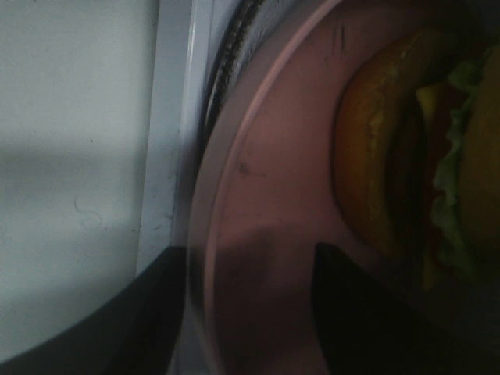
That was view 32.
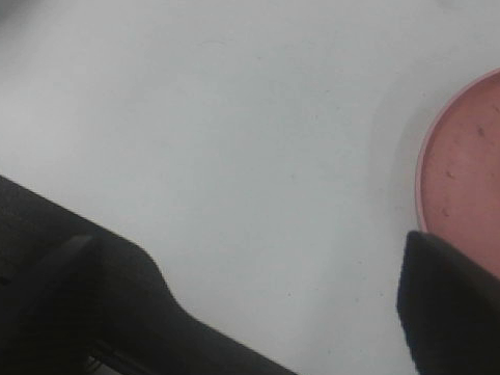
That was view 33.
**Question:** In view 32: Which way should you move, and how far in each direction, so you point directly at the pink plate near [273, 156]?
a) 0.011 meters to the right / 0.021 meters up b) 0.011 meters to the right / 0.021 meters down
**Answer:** a)

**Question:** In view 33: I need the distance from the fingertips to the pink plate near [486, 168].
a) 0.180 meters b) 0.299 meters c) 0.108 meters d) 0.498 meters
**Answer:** b)

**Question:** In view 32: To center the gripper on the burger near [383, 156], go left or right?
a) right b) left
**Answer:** a)

